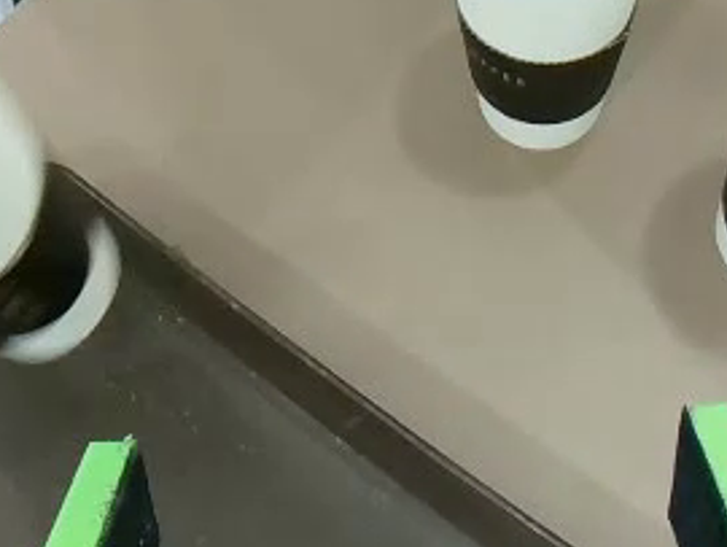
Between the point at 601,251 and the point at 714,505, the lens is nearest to the point at 714,505.
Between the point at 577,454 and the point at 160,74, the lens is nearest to the point at 577,454.
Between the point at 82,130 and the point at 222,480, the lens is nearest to the point at 222,480.
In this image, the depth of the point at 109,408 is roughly 44.0 centimetres.
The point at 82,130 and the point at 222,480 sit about 19.9 centimetres from each other.
